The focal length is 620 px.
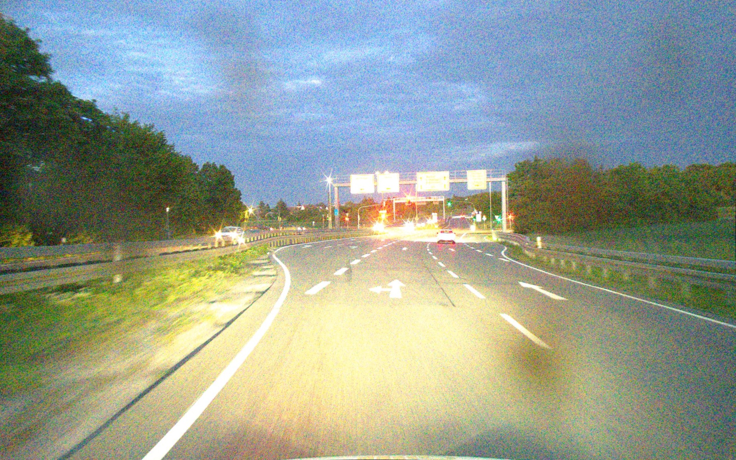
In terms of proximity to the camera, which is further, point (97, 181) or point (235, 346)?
point (97, 181)

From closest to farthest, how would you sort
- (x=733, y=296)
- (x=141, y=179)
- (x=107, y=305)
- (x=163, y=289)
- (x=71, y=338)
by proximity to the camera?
(x=71, y=338), (x=107, y=305), (x=733, y=296), (x=163, y=289), (x=141, y=179)

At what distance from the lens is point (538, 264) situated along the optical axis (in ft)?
92.6

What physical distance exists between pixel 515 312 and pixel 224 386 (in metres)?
6.74

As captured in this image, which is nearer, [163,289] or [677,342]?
[677,342]

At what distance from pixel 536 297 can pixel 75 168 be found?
32.1 meters

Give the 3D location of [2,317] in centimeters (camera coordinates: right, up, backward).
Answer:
(-541, -126, -902)

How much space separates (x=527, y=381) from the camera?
20.3 ft

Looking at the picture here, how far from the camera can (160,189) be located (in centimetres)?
4931

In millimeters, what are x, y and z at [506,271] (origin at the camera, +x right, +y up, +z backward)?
(4865, -1583, -22683)

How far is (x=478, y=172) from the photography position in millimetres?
78069

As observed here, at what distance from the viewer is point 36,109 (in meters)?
31.2

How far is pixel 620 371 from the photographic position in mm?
6667

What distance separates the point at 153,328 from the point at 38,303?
91.7 inches

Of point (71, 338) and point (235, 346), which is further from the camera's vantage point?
point (71, 338)

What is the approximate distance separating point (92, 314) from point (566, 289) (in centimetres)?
1100

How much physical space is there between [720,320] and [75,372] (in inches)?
390

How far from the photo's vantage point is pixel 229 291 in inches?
593

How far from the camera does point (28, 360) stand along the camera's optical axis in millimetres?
6848

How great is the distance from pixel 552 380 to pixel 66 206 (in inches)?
1519

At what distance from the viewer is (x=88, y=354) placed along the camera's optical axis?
728 cm

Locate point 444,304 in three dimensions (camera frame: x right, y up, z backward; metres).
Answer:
(1.39, -1.48, -12.27)

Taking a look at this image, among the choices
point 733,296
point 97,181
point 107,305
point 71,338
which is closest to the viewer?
point 71,338
